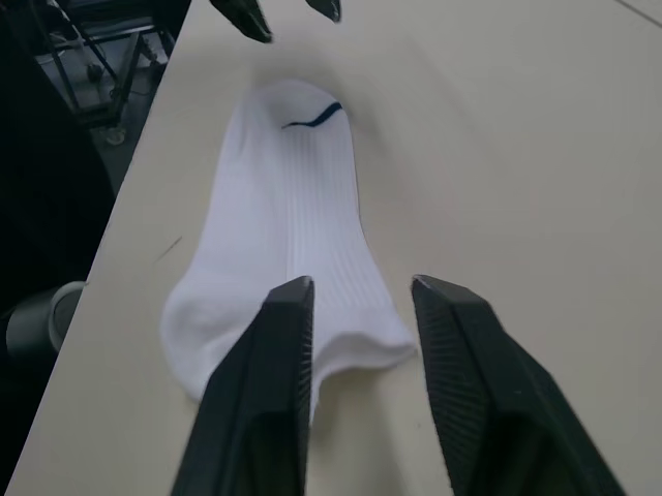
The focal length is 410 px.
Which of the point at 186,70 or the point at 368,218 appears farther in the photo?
the point at 186,70

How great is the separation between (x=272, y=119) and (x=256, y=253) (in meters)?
0.116

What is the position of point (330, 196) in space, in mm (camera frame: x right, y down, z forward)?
(0, -26, 218)

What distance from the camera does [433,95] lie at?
0.881ft

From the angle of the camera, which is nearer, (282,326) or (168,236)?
(282,326)

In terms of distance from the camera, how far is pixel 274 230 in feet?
0.682

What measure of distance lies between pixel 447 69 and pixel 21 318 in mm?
364

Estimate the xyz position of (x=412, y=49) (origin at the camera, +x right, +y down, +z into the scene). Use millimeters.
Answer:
(63, -154, 314)

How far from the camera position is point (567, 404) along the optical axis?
62 millimetres

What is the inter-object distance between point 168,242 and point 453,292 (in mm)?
174

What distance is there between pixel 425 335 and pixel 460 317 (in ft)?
0.067

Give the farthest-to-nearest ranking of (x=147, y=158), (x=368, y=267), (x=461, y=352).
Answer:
(x=147, y=158) > (x=368, y=267) > (x=461, y=352)

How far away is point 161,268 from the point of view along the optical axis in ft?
0.667

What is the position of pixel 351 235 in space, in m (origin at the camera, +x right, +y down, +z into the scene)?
(0.010, -0.005, 0.199)

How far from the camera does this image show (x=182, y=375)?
0.161 m

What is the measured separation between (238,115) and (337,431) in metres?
0.222

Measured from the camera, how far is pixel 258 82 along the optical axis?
311mm

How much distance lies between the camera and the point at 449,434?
0.074 meters

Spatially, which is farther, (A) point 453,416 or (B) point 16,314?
(B) point 16,314

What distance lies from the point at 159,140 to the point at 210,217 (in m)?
0.098

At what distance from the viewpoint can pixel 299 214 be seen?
0.213m

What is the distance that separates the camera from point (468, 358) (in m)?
0.066

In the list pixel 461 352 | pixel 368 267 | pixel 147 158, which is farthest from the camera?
pixel 147 158
